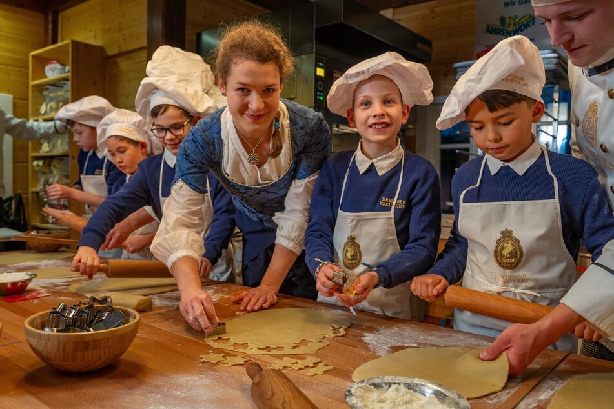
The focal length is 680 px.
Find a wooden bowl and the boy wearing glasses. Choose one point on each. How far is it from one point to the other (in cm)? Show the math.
Wooden bowl: pixel (80, 343), depth ≈ 119.1 cm
Boy wearing glasses: pixel (159, 169), depth ≈ 227.8 cm
Offset in the image plane ≈ 37.3 cm
Depth offset = 227.8 - 119.1 = 108.7 cm
Total distance = √(offset in the image plane² + depth offset²) = √(37.3² + 108.7²) = 114.9 cm
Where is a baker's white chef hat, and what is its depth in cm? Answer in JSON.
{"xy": [497, 75], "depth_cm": 147.9}
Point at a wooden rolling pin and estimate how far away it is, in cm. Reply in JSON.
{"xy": [495, 306], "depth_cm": 136.6}
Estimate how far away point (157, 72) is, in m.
2.196
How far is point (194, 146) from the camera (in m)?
1.809
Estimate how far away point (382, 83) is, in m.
1.713
